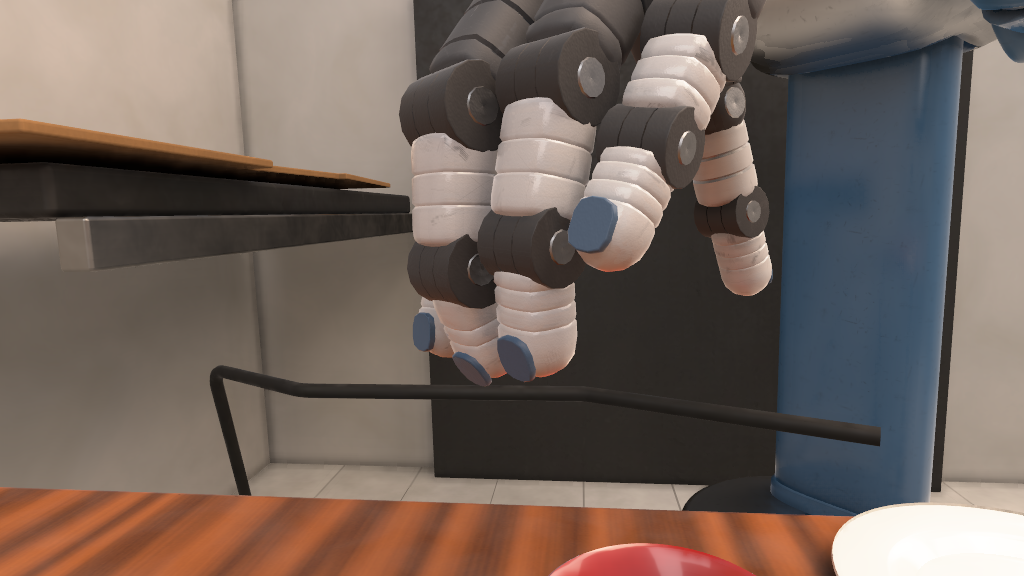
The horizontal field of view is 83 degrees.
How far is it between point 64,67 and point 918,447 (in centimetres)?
198.8

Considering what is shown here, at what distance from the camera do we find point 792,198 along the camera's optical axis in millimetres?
1168

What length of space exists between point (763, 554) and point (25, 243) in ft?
5.042

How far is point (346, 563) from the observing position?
0.323 metres

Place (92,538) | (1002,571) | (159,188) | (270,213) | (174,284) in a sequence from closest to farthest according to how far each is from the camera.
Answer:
1. (1002,571)
2. (92,538)
3. (159,188)
4. (270,213)
5. (174,284)

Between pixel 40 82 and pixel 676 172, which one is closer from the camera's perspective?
pixel 676 172

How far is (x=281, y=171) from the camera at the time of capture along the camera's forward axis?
1121 millimetres

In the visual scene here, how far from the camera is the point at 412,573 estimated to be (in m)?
0.313

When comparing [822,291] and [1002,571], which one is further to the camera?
[822,291]

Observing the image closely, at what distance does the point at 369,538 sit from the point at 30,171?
1.901 ft

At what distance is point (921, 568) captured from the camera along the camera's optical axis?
0.975 feet

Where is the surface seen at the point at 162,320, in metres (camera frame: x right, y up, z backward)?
(-1.007, -0.094, -1.662)

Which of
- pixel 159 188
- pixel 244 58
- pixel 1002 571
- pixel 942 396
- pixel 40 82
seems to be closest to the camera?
pixel 1002 571

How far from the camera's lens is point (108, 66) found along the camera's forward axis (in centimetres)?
148.0

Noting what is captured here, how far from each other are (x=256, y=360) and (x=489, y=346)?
2.211 meters

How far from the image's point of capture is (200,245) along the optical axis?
806mm

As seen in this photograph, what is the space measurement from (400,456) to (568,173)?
2175 millimetres

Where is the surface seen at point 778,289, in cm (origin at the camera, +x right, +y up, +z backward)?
(85.3, -0.5, -184.7)

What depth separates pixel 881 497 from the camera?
1.091m

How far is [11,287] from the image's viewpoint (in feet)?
4.008

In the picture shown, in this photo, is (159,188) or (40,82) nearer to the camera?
(159,188)

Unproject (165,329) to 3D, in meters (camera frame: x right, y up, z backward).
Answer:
(-1.005, -0.120, -1.673)

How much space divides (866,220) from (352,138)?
5.246ft
